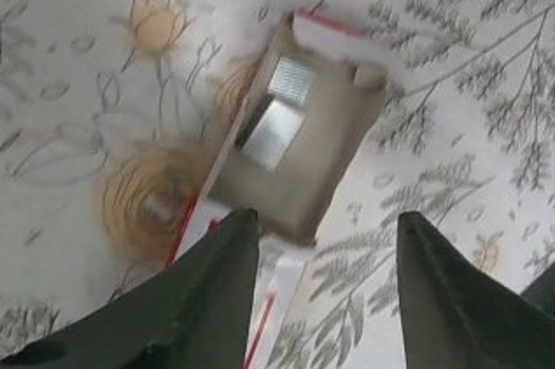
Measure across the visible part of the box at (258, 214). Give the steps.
Real size ≈ 3.8 cm
Edge pixels: (201, 189), (313, 239)
Size in pixels = √((313 − 201)² + (239 − 189)²) = 123 px
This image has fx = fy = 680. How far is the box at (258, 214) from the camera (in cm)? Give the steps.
Depth = focal length × real size / size in pixels = 680 × 3.8 / 123 = 21.0 cm
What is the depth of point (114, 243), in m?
0.20
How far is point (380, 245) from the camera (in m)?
0.23
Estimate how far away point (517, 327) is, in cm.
8.4
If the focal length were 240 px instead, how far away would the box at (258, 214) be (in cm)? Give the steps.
Depth = focal length × real size / size in pixels = 240 × 3.8 / 123 = 7.4 cm
